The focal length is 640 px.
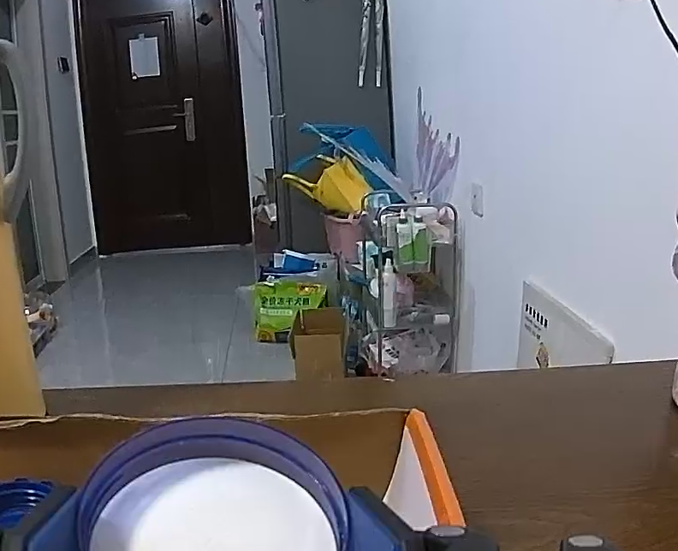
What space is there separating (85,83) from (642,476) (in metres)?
4.57

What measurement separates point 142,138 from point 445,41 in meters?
2.94

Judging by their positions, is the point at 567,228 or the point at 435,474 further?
the point at 567,228

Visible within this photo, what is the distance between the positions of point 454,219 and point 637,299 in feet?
3.38

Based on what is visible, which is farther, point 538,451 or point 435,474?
point 538,451

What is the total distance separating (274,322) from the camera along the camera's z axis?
8.746 ft

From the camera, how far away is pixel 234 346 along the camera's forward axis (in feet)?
9.12

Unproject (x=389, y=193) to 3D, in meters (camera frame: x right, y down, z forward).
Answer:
(0.184, -0.289, 2.247)

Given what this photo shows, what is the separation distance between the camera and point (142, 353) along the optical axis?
2.71m

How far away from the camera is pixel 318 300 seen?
8.635 ft

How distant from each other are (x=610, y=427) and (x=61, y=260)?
3813 mm

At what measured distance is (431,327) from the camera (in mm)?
2037

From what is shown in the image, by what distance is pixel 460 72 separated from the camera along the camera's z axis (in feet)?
5.96

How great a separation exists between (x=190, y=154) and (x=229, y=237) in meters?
0.66

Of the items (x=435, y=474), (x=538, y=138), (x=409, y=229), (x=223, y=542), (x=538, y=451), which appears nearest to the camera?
(x=223, y=542)

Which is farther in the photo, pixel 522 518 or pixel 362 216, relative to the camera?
pixel 362 216

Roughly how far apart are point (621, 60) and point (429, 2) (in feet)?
4.07

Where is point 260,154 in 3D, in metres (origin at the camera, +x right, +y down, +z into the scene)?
(-0.525, -0.847, 4.373)

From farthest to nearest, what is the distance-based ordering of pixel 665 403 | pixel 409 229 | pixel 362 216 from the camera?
pixel 362 216 > pixel 409 229 > pixel 665 403

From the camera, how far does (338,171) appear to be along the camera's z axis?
2.56 meters

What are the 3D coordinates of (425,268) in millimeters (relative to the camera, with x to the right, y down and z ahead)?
(259, -24, 1891)

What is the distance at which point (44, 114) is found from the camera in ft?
11.97

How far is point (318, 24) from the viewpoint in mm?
2744
